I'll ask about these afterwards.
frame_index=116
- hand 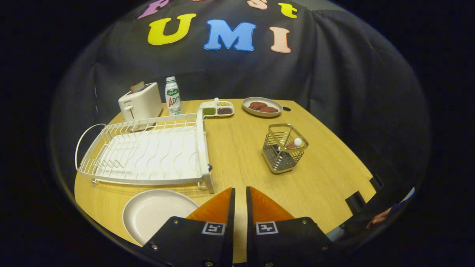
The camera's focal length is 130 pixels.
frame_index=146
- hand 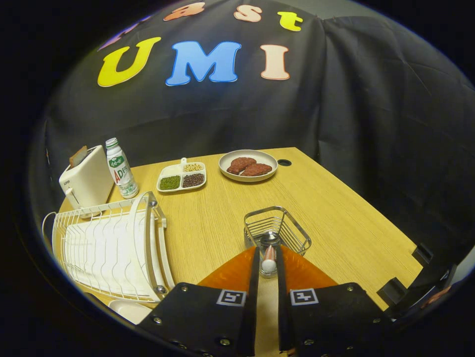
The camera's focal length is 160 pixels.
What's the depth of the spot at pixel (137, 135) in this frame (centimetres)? 63.0 centimetres
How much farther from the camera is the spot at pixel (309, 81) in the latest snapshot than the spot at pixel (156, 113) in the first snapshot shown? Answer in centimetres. 28.3 centimetres
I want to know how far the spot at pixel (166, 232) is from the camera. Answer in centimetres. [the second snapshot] 31.6 centimetres
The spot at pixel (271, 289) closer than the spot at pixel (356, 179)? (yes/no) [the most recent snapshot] yes
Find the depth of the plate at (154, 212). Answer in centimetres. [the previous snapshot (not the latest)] 16.2 centimetres
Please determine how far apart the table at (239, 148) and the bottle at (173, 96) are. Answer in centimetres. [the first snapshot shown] 32.1 centimetres
